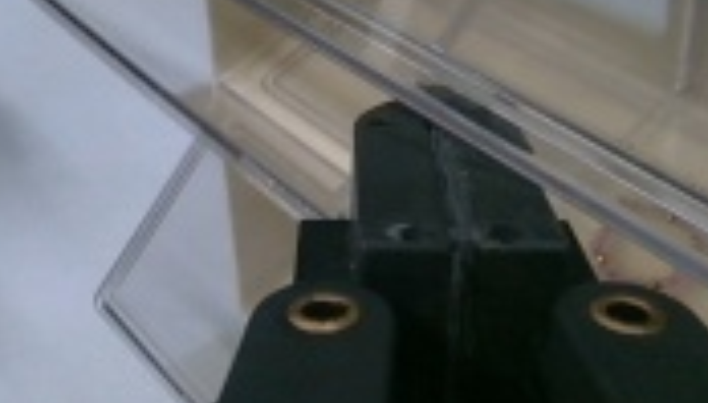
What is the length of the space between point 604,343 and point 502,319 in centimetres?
1.3

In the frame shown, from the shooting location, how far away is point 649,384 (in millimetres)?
66

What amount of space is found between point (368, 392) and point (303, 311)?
0.040 feet

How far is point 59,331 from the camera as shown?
16.65 inches

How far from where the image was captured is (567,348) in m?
0.072

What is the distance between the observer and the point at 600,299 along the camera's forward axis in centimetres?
7.6

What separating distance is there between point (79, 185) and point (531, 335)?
1.402 feet

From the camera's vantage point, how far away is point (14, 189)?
486mm

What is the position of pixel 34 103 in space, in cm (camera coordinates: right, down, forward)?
(-19.2, -5.9, 52.5)

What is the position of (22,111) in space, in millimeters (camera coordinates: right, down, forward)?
(-199, -54, 524)

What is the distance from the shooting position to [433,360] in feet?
0.270

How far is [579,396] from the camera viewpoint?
0.069m

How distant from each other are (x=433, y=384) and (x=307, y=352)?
0.064 feet

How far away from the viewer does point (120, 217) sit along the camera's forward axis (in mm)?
457

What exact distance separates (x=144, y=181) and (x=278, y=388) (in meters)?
0.419

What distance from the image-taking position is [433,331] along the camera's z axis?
0.267 feet

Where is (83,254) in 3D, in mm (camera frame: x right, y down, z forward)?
(-136, 26, 448)
